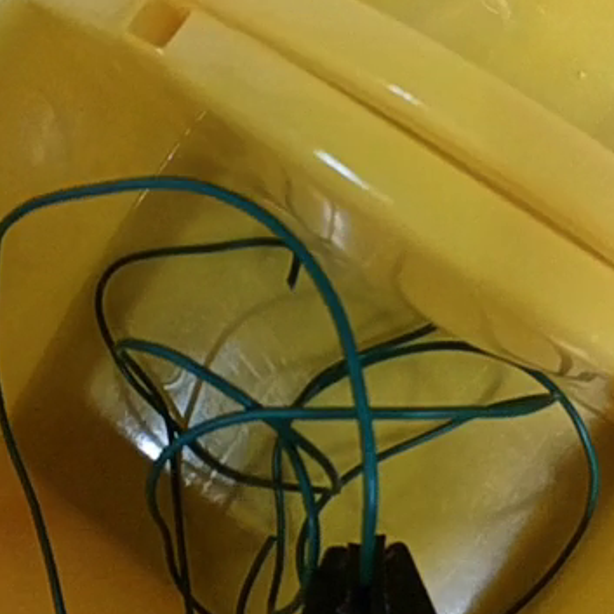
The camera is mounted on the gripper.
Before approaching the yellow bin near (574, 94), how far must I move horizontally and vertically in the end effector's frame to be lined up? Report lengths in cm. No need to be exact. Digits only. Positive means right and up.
5, 7
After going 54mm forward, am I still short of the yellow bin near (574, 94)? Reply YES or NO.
YES
